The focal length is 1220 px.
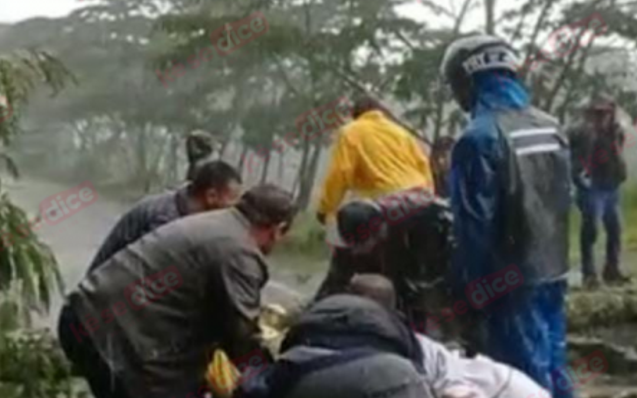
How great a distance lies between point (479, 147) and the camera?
5.23m

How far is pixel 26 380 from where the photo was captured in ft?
17.7

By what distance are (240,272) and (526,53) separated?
44.4 ft

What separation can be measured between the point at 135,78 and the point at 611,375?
80.2 feet

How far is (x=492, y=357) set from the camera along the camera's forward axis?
211 inches

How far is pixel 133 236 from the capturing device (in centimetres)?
557

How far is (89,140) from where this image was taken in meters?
42.2

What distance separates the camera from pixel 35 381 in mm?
5404

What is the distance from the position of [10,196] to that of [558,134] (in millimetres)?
2427

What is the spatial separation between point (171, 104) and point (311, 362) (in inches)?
992

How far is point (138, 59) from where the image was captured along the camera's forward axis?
29582mm

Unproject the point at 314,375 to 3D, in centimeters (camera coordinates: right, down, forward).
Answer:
(-1, 60, 413)

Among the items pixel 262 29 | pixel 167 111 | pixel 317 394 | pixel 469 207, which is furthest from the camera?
pixel 167 111

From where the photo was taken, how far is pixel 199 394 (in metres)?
4.69

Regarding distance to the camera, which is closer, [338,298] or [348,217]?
[338,298]

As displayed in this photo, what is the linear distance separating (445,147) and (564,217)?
6.67 m

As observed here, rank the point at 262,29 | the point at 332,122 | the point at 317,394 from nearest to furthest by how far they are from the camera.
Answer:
the point at 317,394 → the point at 262,29 → the point at 332,122

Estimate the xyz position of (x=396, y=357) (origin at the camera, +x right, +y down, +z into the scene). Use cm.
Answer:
(27, 54, 418)

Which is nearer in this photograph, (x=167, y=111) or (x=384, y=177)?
(x=384, y=177)

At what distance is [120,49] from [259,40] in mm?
13834

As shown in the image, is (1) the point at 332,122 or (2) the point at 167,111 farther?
(2) the point at 167,111

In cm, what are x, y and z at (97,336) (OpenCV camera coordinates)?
(-83, 52, 455)

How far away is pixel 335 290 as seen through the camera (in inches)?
221
